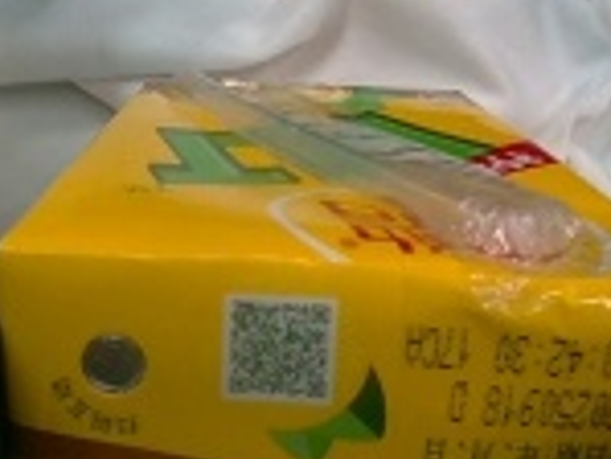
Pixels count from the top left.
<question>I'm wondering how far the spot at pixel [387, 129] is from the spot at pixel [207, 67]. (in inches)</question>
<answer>About 5.0 inches.</answer>
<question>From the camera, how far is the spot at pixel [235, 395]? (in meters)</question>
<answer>About 0.076 meters.</answer>
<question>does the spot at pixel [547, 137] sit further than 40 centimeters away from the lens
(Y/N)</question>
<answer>N.</answer>
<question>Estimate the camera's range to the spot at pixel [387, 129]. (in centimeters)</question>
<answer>About 13.2 centimeters.</answer>
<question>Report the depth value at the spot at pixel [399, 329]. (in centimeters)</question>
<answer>About 7.5 centimeters.</answer>
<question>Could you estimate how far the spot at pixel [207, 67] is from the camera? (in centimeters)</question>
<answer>About 24.9 centimeters.</answer>
